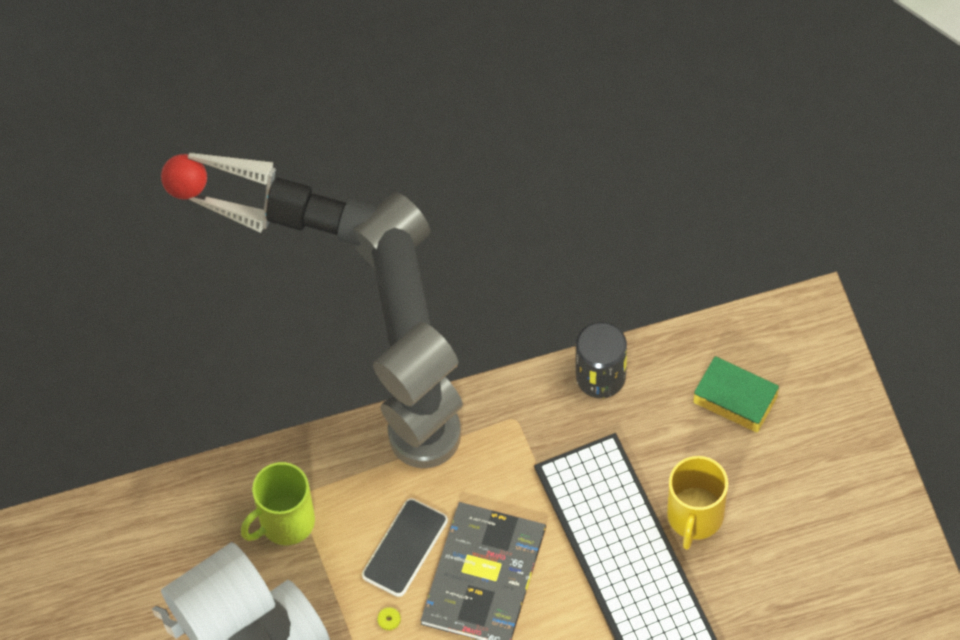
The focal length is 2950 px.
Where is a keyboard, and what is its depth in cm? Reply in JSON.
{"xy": [622, 544], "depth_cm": 420.4}
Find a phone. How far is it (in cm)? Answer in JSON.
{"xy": [404, 547], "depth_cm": 421.8}
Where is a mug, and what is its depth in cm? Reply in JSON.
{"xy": [697, 498], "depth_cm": 424.5}
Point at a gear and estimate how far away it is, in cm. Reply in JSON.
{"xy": [391, 623], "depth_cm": 416.7}
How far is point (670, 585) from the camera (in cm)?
417.4
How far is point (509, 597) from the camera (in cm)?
417.1
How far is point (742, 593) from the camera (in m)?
4.181
